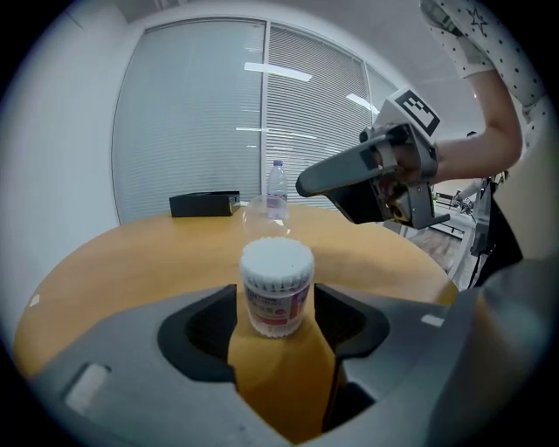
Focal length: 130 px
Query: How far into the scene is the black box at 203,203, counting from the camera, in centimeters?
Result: Approximately 45.4 cm.
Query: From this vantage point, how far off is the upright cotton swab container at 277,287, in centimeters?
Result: It's about 7.8 cm away.
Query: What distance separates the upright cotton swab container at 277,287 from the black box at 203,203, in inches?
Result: About 19.1 in, straight-line.
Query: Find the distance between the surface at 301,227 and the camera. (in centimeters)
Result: 38.1 cm or so.
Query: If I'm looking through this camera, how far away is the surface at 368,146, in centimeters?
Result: About 9.8 cm from the camera.
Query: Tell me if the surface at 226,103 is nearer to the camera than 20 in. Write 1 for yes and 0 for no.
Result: 0
